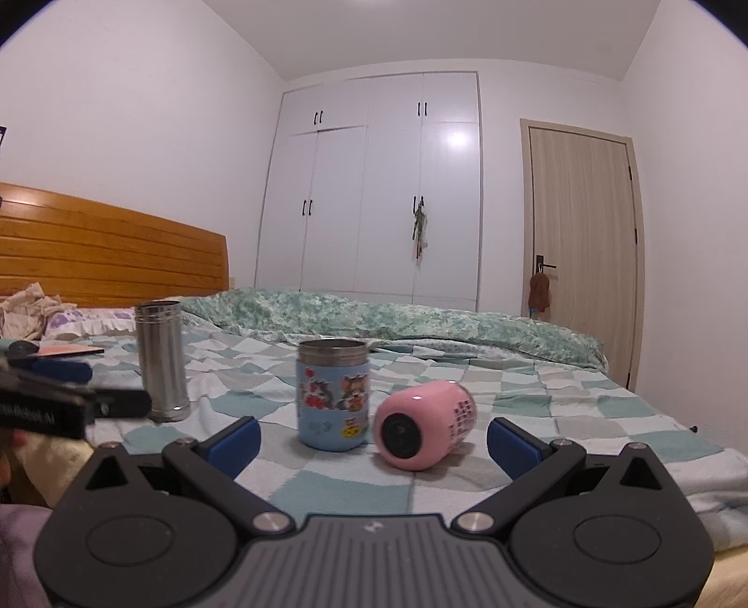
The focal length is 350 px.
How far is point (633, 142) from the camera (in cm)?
181.4
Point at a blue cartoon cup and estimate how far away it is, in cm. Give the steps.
Position in the image: (333, 395)
Edges: (296, 394), (369, 394)
Size in the image = 369 - 296 = 73 px
Actual size: about 8.0 cm
Distance from the camera = focal length * actual size / size in the image = 350 * 8.0 / 73 = 38.4 cm
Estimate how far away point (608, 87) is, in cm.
181.4
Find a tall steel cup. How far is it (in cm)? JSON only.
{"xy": [161, 360], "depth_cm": 37.0}
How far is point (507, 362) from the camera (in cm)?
99.5
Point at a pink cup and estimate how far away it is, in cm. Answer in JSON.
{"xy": [423, 423], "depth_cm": 31.5}
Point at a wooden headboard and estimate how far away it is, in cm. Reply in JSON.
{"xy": [108, 252], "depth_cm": 131.1}
